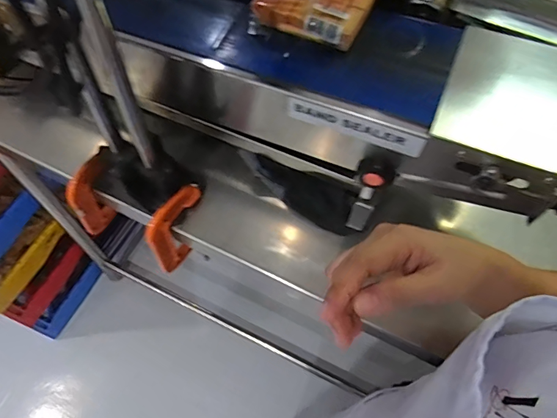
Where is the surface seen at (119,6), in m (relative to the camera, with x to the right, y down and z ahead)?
(-0.167, -0.212, 0.427)

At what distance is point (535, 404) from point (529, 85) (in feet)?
0.96

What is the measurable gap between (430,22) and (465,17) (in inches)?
1.32

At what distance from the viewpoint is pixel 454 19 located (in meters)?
0.42

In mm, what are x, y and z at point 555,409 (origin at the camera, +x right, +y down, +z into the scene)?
(137, 100, 205)

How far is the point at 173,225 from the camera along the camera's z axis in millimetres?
490

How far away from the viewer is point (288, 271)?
47.6 cm

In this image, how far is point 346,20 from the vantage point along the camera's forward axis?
0.39 metres

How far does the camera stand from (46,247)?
100.5cm

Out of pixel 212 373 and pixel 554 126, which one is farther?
pixel 212 373

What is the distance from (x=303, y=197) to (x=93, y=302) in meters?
0.98

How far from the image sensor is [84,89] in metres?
0.38

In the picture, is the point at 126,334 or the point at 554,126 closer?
the point at 554,126

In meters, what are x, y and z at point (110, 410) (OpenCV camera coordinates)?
(-0.485, 0.584, 1.176)

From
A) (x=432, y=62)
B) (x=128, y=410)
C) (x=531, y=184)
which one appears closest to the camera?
(x=531, y=184)

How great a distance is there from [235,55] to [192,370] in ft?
3.51

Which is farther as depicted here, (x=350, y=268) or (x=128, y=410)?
(x=128, y=410)

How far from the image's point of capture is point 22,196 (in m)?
0.92

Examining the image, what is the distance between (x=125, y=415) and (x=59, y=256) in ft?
1.74

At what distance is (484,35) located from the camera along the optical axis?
405mm

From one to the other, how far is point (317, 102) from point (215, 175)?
0.694ft

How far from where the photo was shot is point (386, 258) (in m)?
0.23

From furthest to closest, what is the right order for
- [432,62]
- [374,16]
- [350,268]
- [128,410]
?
[128,410]
[374,16]
[432,62]
[350,268]
